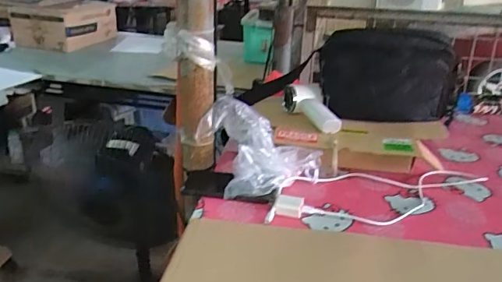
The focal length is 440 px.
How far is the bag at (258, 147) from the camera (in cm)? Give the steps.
Opposite edges: (213, 103), (317, 169)
Actual size ≈ 22.0 cm
Apparent size = √((317 - 213)² + (169 - 103)²) = 123 px
Distance from the camera = focal length · actual size / apparent size = 440 · 22.0 / 123 = 78.7 cm
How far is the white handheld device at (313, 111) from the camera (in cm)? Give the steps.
Opposite edges: (284, 88), (342, 124)
Actual size ≈ 13.7 cm
Apparent size = √((342 - 284)² + (124 - 88)²) = 68 px
Distance from the camera = focal length · actual size / apparent size = 440 · 13.7 / 68 = 88.6 cm
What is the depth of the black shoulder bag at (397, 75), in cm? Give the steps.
Opposite edges: (319, 75), (456, 75)
Actual size ≈ 27.4 cm
Apparent size = 456 - 319 = 137 px
Distance from the camera = focal length · actual size / apparent size = 440 · 27.4 / 137 = 88.0 cm
